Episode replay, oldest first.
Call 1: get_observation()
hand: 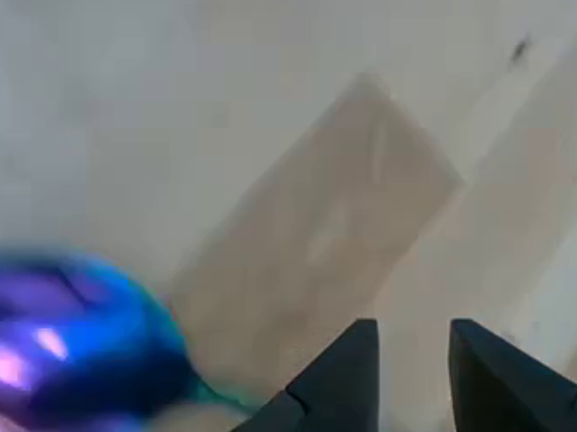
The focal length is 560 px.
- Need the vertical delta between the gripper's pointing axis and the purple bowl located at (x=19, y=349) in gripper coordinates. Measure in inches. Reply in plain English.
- I'd say 0.2 inches down.
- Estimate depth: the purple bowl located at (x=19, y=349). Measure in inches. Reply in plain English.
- Its depth is about 4.6 inches.
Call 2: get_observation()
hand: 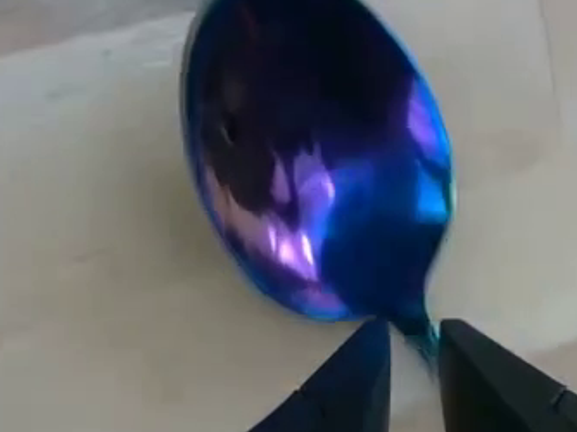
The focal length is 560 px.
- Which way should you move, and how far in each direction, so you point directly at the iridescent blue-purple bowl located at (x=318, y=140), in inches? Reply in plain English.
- 0.7 inches to the left and 1.6 inches up, then it's aligned.
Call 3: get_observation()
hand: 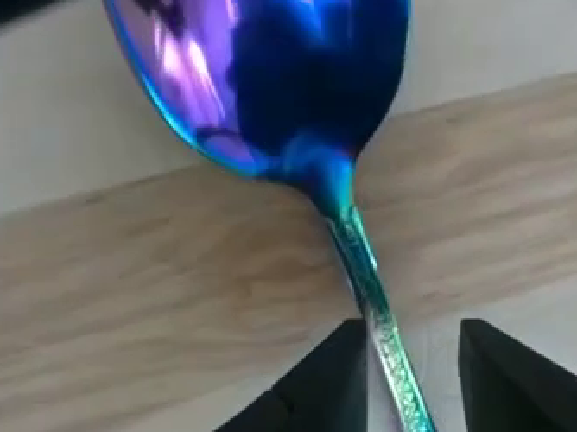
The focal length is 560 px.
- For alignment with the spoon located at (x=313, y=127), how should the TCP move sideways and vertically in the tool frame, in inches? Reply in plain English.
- You'd go 0.7 inches to the left and 1.7 inches up.
